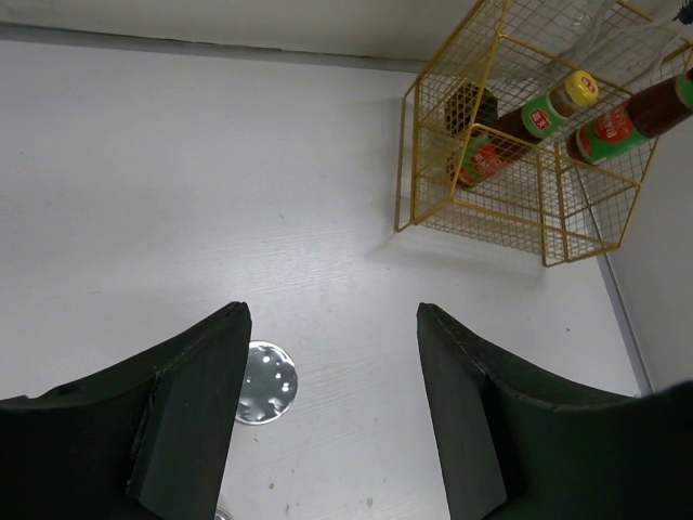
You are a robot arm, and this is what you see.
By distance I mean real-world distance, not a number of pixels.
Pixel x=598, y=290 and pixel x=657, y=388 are 19 centimetres apart.
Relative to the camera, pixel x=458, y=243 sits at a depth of 58 centimetres.
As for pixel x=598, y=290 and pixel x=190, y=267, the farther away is pixel x=598, y=290.
